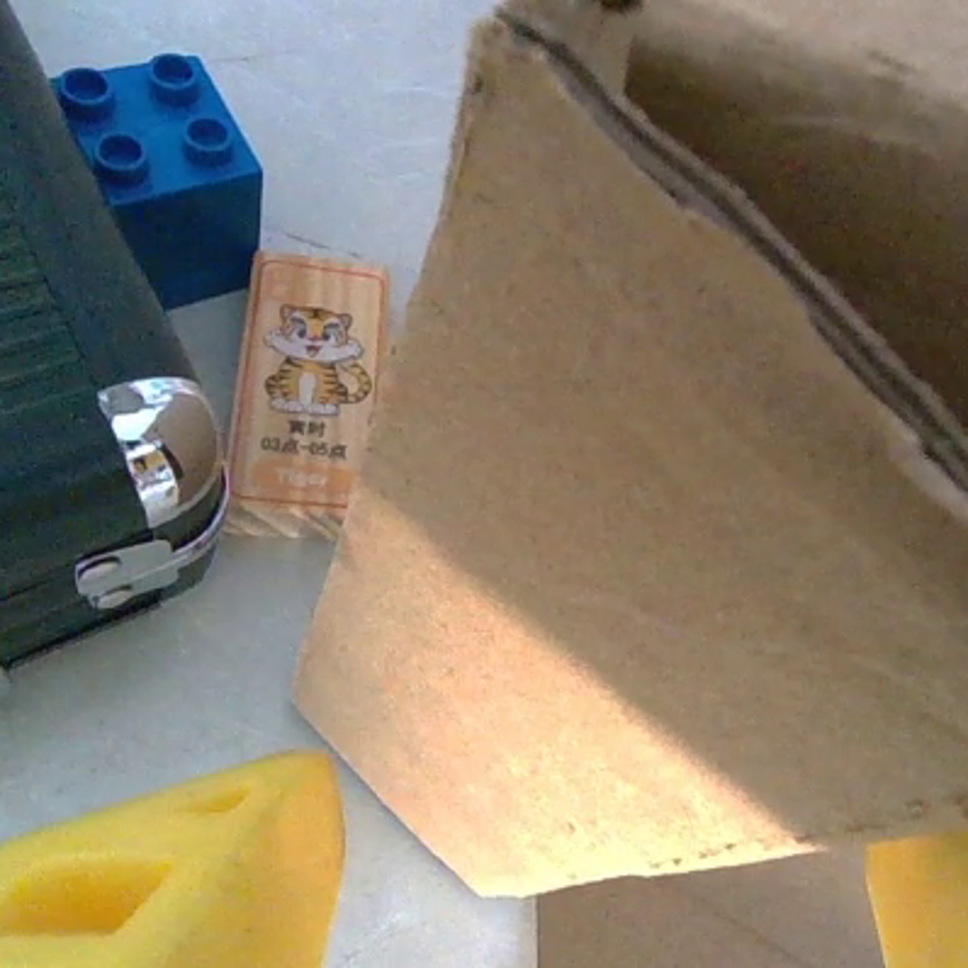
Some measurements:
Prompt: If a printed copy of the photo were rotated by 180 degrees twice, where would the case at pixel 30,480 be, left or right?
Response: left

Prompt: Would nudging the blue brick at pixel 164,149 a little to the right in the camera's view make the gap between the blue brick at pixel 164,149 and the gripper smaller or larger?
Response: smaller

